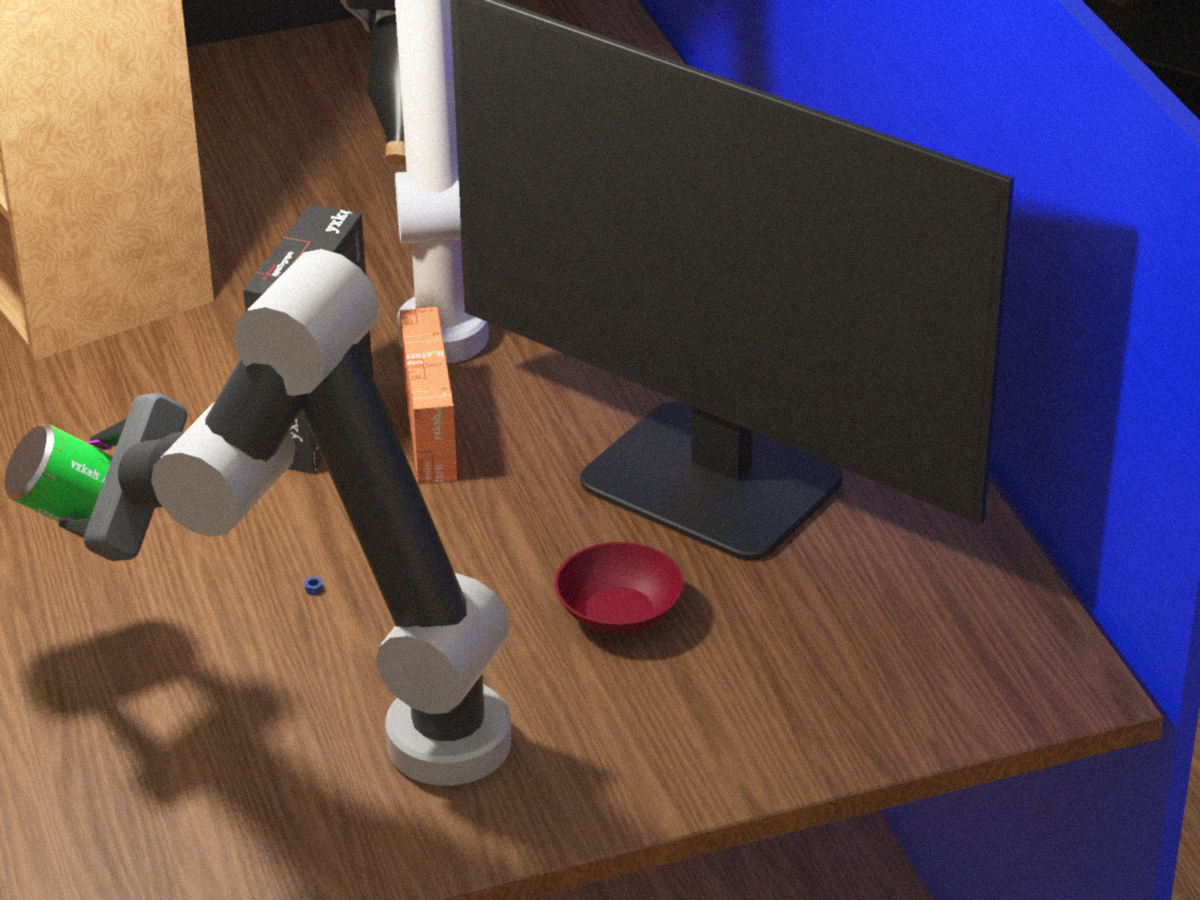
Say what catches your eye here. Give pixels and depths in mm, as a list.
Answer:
- box (428, 395): 2889 mm
- can (56, 474): 2600 mm

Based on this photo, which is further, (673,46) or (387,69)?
(673,46)

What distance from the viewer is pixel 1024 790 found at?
303.7 cm

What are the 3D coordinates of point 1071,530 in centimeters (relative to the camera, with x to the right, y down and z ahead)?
(44.2, 7.5, 278.6)

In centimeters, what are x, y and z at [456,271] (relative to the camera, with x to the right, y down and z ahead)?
(-14.7, -18.3, 304.7)

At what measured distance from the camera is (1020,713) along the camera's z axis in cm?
265.5

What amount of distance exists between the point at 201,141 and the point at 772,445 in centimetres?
87.7

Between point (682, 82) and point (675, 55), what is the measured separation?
0.936m

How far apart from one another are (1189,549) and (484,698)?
2.057ft

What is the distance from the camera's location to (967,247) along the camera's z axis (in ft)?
8.432

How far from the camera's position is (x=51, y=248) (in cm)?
304.1

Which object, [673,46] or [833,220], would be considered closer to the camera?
[833,220]

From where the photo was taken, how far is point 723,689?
2.684 meters

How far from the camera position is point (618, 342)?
2.897 m

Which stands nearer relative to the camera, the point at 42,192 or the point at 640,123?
the point at 640,123

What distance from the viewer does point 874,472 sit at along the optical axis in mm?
2778

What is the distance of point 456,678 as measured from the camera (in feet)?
8.221

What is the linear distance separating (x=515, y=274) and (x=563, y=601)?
1.241 ft
